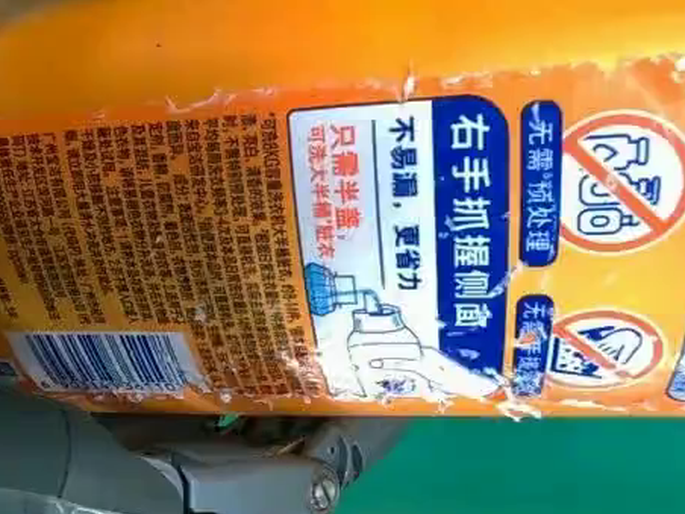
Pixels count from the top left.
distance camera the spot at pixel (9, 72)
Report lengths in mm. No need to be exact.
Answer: 95
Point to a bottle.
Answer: (422, 191)
